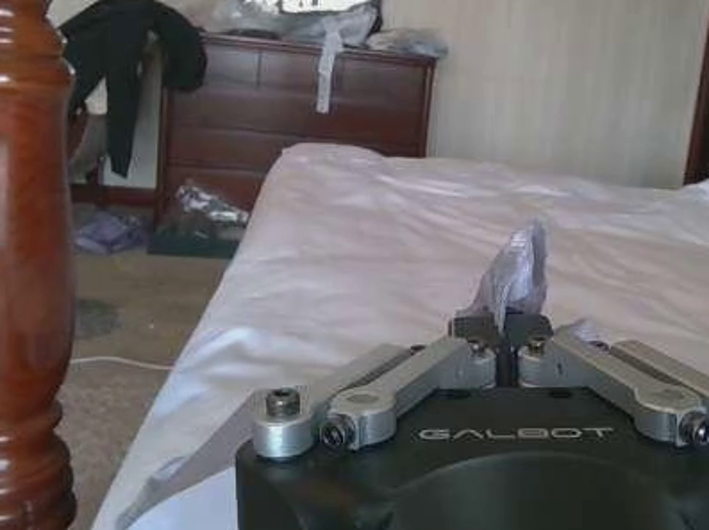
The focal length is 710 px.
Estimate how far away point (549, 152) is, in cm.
387.6
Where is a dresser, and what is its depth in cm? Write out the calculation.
Location: (229, 129)
Edges: (162, 126), (426, 141)
Apparent size = √((426 − 162)² + (141 − 126)²) = 264 px
True size ≈ 115.3 cm
Distance = focal length × true size / apparent size = 710 × 115.3 / 264 = 310.1 cm
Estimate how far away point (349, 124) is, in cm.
315.5
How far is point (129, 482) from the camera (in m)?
0.43
